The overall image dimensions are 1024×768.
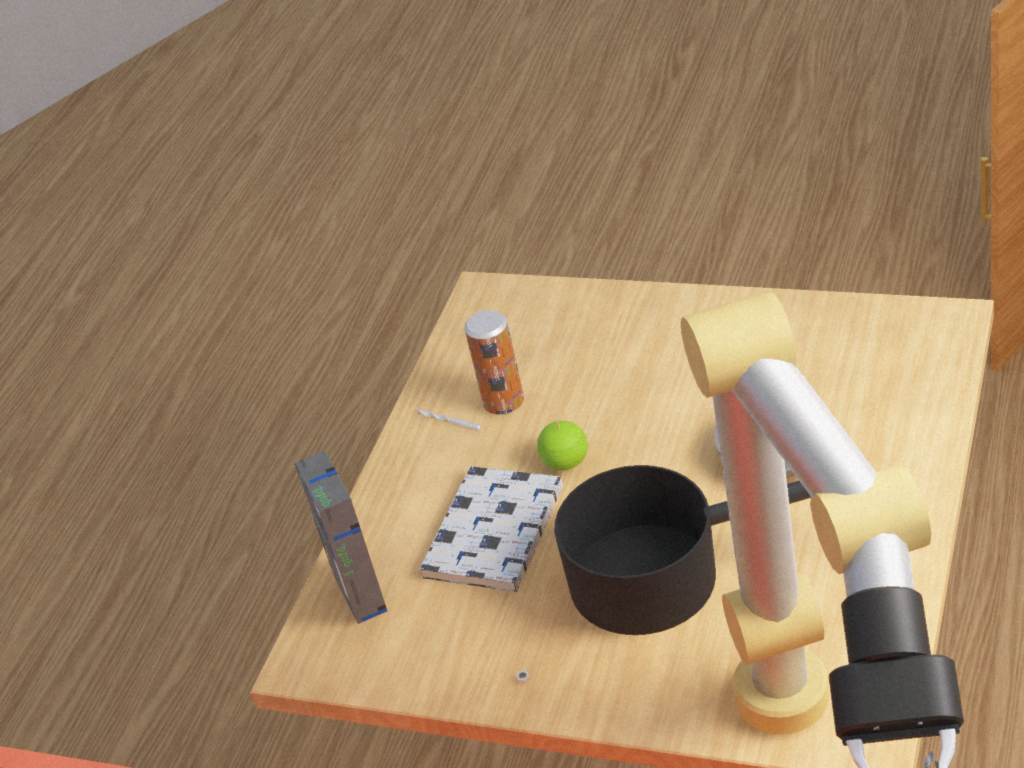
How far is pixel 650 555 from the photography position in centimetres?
202.8

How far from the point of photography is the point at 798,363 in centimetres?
223.4

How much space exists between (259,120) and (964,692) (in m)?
2.279

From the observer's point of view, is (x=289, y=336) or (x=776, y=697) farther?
(x=289, y=336)

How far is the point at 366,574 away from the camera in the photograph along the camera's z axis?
1.992m

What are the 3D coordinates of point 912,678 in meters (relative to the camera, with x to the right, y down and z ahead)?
(0.320, 0.235, 1.435)

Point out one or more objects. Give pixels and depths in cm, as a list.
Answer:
- box (341, 536): 194.5 cm
- pot (638, 541): 204.7 cm

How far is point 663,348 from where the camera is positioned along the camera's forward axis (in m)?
2.300

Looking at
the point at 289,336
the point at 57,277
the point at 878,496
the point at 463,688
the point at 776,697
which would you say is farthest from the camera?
the point at 57,277

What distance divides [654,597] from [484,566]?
0.229 m

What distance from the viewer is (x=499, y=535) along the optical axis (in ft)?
6.813

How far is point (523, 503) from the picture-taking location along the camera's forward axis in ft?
6.920

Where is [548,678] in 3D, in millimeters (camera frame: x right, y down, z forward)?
(39, 316, 1924)

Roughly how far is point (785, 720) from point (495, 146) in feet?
7.674

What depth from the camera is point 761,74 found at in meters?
3.983

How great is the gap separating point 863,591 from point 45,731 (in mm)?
1802

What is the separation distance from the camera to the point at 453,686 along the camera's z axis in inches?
76.33
